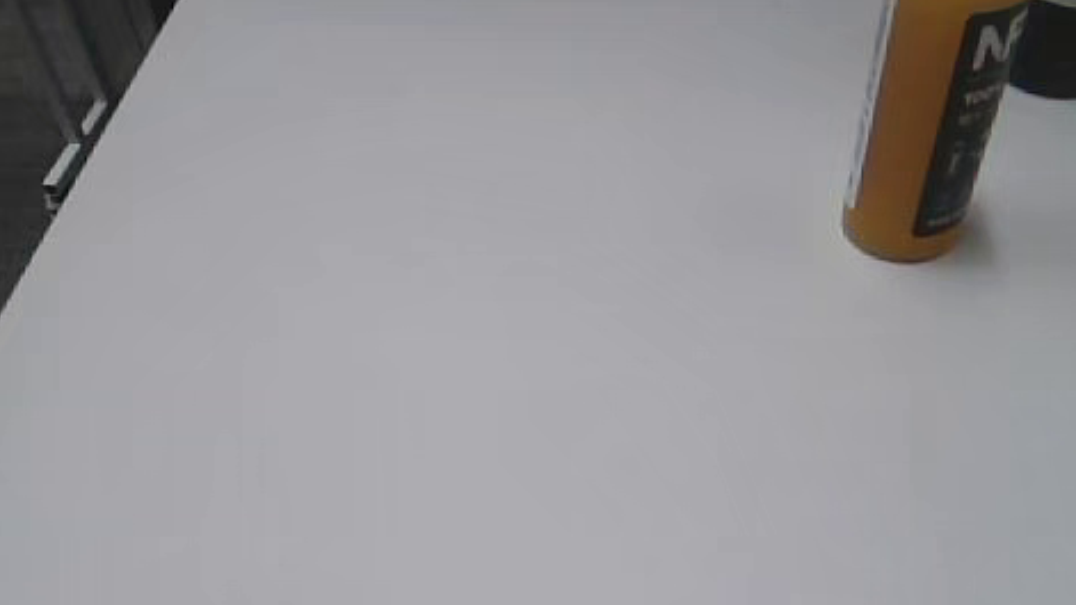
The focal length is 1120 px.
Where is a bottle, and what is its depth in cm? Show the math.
Pixel: (949, 33)
Edges: (868, 85), (993, 113)
Apparent size = sqrt((993 - 868)^2 + (113 - 85)^2) = 128 px
Real size: about 4.6 cm
Depth = focal length * real size / apparent size = 1120 * 4.6 / 128 = 40.2 cm
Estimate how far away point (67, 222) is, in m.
0.509
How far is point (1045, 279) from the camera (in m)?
0.447
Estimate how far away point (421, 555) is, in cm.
37.9
